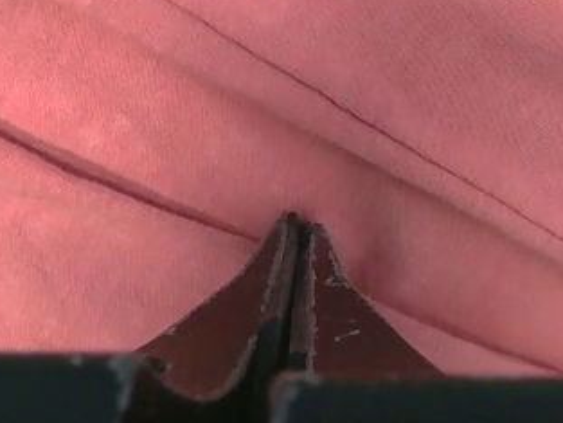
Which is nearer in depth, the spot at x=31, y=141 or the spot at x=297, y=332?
the spot at x=297, y=332

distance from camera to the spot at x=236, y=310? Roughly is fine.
around 4 in

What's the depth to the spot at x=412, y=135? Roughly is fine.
around 6 in

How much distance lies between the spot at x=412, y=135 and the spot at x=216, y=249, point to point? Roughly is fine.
around 2 in

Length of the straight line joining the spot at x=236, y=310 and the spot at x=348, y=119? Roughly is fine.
around 2 in

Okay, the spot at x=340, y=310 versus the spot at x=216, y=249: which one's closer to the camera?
the spot at x=340, y=310

